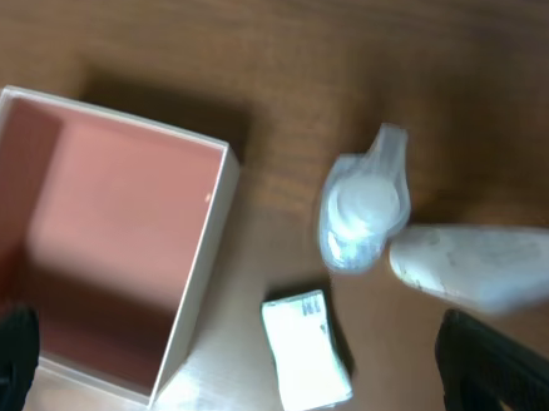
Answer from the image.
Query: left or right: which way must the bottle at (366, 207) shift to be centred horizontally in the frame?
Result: left
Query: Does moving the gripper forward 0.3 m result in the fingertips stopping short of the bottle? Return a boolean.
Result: False
